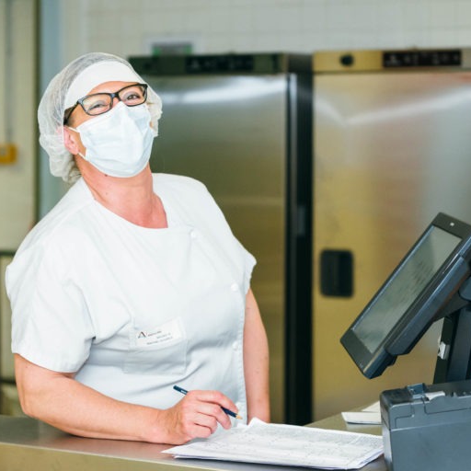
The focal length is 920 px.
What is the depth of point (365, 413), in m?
1.900
